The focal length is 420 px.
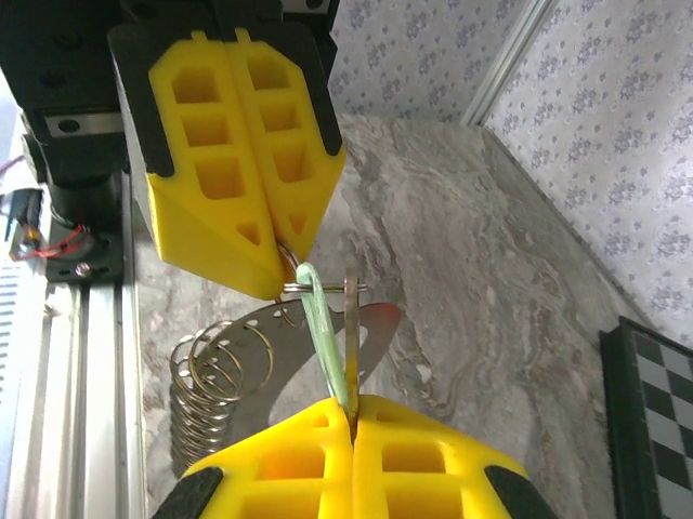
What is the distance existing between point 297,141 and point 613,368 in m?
0.59

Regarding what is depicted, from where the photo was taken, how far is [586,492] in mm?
442

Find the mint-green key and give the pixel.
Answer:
[325,335]

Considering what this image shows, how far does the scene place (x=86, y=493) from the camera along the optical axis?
1.057 feet

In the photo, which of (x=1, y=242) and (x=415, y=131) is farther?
(x=415, y=131)

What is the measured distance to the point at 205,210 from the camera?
0.10 meters

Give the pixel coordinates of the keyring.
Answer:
[325, 288]

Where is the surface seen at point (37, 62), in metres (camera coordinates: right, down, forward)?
(-0.082, -0.052, 0.110)

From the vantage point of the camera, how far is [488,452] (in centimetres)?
6.8

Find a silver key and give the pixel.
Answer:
[352,335]

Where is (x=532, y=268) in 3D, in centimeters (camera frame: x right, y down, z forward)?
(29.0, 1.4, 66.3)

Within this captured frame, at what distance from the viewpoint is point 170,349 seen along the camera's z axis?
1.357 ft

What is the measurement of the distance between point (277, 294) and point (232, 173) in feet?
0.10

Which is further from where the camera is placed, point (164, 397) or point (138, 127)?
point (164, 397)

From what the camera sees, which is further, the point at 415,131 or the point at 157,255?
the point at 415,131

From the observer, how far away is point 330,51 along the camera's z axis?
156 millimetres

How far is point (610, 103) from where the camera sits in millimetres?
716

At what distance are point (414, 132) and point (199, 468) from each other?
32.92 inches

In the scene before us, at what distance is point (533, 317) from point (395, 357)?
0.23 m

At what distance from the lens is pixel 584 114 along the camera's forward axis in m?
0.76
